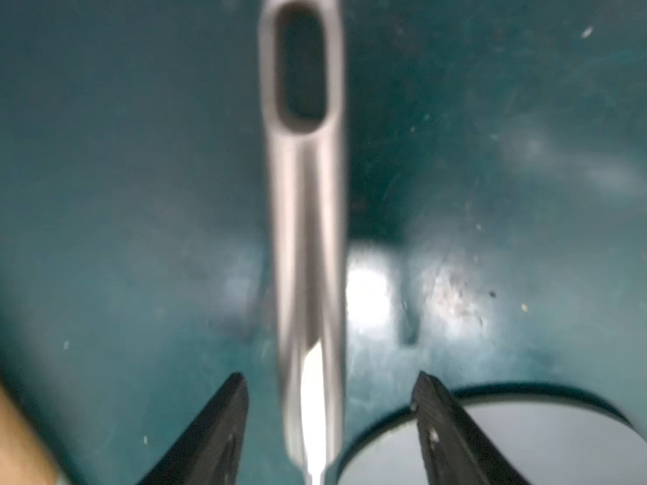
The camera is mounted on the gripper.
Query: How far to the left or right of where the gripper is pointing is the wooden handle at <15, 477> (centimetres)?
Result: left: 13.3 centimeters
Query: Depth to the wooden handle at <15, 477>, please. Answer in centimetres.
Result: 12.4 centimeters
